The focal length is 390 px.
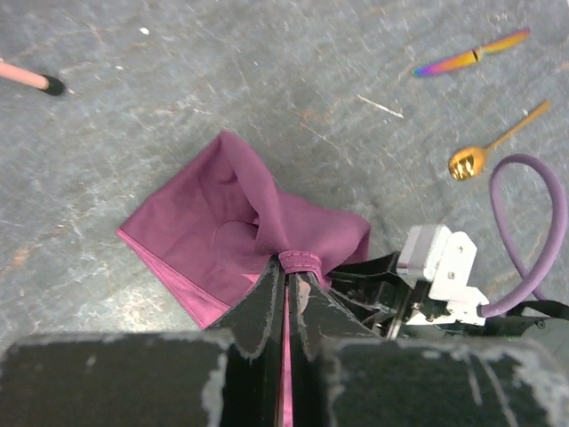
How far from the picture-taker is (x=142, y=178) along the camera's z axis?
442 mm

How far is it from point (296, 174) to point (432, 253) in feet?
0.85

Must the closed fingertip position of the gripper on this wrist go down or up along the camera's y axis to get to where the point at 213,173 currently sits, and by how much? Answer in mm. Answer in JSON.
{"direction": "up", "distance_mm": 66}

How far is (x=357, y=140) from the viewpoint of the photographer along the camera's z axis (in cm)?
49.8

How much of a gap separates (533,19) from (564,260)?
0.37 meters

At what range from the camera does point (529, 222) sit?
1.768ft

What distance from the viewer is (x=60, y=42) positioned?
0.44 metres

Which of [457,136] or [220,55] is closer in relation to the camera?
[220,55]

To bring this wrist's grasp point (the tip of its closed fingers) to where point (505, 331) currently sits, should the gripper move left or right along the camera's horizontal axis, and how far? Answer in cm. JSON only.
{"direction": "right", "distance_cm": 15.2}

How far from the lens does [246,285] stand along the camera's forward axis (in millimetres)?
452

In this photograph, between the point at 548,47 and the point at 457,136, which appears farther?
the point at 548,47

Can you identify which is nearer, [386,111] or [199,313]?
[199,313]

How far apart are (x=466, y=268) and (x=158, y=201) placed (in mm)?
328

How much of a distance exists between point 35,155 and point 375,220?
0.40 metres

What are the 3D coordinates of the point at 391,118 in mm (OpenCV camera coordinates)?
(144, -127, 511)

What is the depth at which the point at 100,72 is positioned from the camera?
444 mm

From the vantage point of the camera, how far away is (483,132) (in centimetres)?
53.8

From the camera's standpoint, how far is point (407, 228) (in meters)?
0.50

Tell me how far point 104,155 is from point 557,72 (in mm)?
656

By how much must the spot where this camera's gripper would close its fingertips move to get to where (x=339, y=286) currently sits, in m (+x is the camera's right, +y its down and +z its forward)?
(0.048, 0.046, 0.197)

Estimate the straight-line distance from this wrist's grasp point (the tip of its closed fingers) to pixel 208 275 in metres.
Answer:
0.31

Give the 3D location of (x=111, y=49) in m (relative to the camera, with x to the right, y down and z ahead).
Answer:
(-0.201, -0.191, 0.449)

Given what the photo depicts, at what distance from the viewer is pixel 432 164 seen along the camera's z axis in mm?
517

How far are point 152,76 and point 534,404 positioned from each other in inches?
19.41

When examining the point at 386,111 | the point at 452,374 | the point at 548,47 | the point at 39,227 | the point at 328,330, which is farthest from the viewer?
the point at 548,47

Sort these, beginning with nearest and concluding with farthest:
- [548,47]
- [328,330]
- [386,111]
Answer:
[328,330]
[386,111]
[548,47]

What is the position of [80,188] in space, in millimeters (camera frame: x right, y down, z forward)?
(-226, -28, 428)
